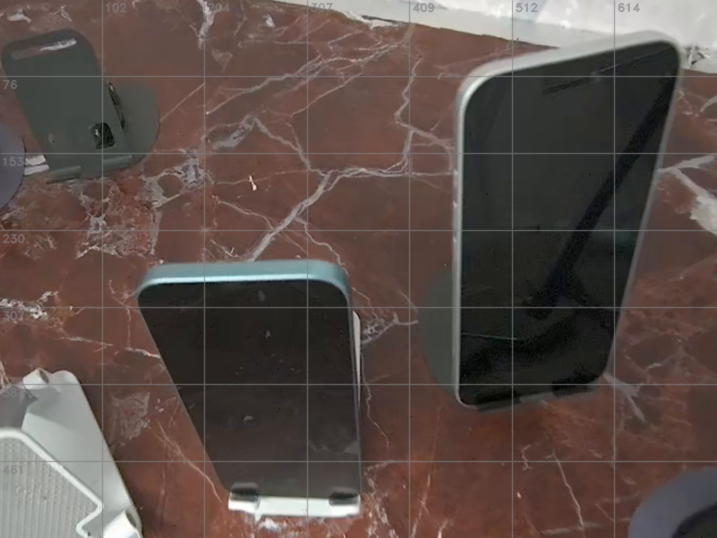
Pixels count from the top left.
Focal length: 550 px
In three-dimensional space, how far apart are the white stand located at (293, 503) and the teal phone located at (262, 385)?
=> 101 millimeters
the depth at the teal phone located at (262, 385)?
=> 206 millimeters
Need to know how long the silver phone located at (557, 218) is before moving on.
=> 147 millimeters
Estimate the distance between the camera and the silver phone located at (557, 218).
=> 201 millimeters
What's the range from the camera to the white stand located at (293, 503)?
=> 282 millimeters
